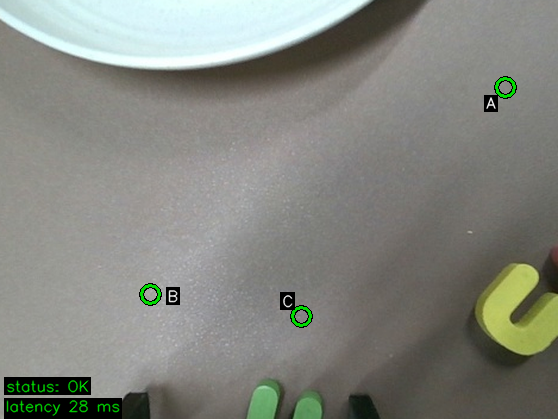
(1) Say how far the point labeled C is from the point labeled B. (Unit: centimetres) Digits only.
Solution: 5.2
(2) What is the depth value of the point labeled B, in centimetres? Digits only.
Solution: 15.7
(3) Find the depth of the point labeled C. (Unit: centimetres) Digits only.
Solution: 15.1
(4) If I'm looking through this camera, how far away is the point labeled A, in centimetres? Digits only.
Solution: 15.1
